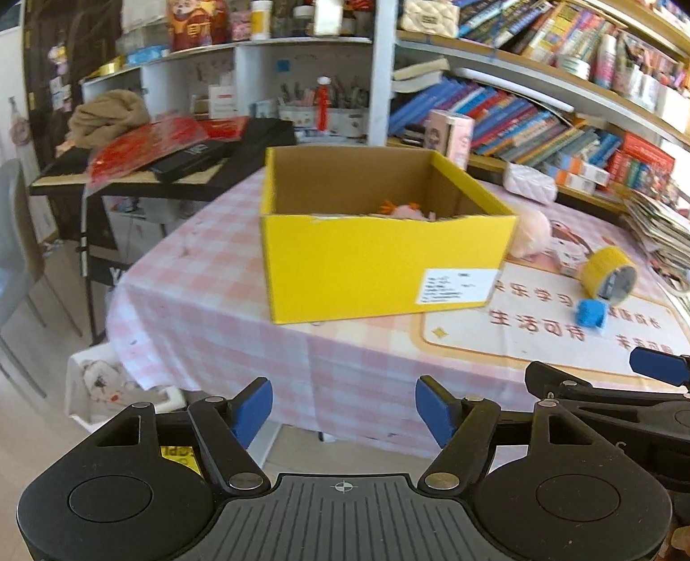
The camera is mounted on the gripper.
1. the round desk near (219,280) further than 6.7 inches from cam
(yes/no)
yes
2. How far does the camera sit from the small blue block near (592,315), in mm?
roughly 329 millimetres
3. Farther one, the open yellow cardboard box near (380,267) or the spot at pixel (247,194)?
the spot at pixel (247,194)
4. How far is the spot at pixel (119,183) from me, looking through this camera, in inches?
roughly 25.0 inches
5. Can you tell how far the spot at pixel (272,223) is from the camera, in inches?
roughly 9.8 inches
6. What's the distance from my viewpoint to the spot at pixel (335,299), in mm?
roughly 307 millimetres
